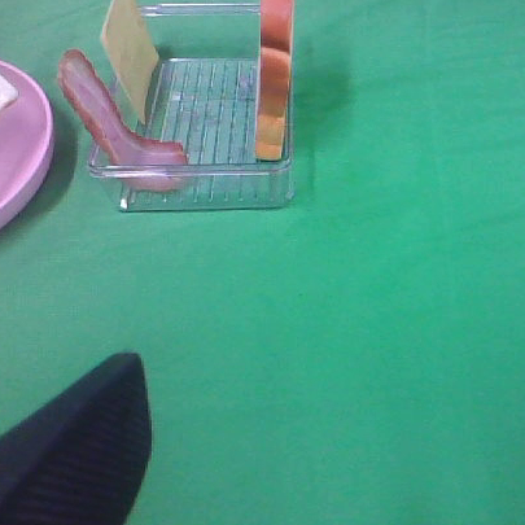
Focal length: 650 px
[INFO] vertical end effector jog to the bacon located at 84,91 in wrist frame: 0.2 cm up
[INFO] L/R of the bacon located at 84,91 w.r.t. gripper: Left
